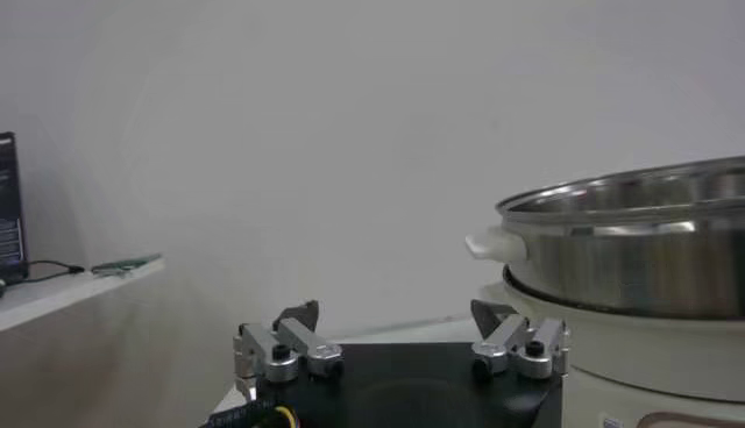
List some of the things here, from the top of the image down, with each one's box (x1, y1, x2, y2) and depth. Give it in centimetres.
- black box: [0, 133, 28, 285], 63.2 cm
- stainless steel steamer pot: [466, 157, 745, 319], 23.5 cm
- white electric cooker: [481, 281, 745, 428], 26.6 cm

